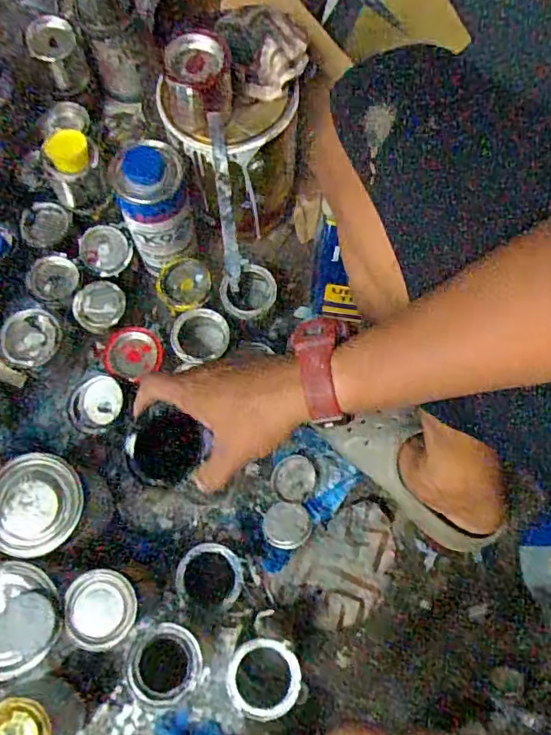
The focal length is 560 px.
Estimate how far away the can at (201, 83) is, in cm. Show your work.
Endpoints: (198, 30), (207, 135)
Real span: about 11.5 cm
Span in pixels = sqrt((207 - 198)^2 + (135 - 30)^2) = 105 px
Distance = focal length * real span / span in pixels = 560 * 11.5 / 105 = 61.3 cm
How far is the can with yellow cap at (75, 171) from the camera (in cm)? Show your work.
Endpoints: (58, 129), (93, 215)
Real span: about 12.1 cm
Span in pixels = sqrt((93 - 58)^2 + (215 - 129)^2) = 93 px
Distance = focal length * real span / span in pixels = 560 * 12.1 / 93 = 72.9 cm
